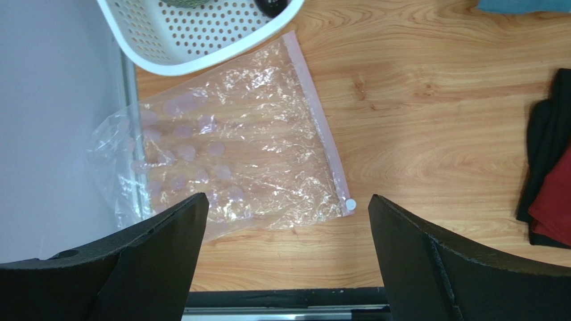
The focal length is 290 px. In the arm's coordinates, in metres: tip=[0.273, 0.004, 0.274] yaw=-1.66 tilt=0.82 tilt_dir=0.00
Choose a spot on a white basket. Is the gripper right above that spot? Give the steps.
White basket: pixel (175, 40)
Spot straight below the gripper: (308, 166)
Error right in the image ≈ -0.191 m
Error up in the image ≈ 0.178 m
Image right, in the arm's axes = (cos(yaw), sin(yaw)) = (cos(-1.66), sin(-1.66)) = (-0.089, -0.996)
Image up, in the arm's axes = (-sin(yaw), cos(yaw)) = (0.996, -0.089)
Move = error right · image right + error up · image up = -0.191 · (-0.089, -0.996) + 0.178 · (0.996, -0.089) = (0.194, 0.174) m
New position = tip + move = (0.273, 0.004) + (0.194, 0.174) = (0.467, 0.178) m
Length of the move = √(0.194² + 0.174²) = 0.261 m
Lined up (within 0.02 m)? 0.261 ≥ 0.02, so no
